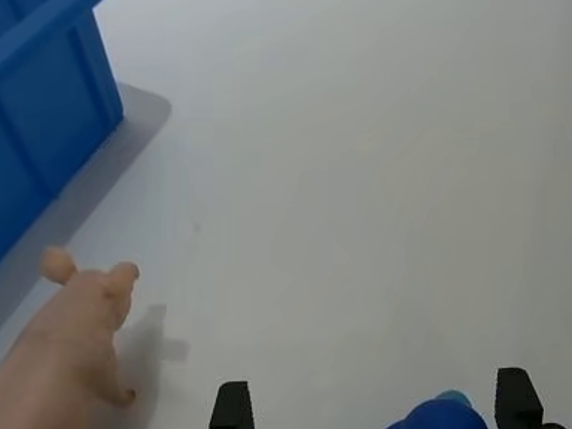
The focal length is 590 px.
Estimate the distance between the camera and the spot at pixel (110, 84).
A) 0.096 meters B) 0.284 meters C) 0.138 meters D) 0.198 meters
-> B
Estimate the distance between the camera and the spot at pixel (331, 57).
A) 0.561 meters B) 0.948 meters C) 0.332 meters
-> C
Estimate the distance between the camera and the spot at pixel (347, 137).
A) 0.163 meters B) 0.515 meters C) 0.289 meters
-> C
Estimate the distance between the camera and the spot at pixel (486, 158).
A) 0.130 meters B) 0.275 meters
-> B
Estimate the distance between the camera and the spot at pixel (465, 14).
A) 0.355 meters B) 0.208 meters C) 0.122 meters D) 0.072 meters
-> A
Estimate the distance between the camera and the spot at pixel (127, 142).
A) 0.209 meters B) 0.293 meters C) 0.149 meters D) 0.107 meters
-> B
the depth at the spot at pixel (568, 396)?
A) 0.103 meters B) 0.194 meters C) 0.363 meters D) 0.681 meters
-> B
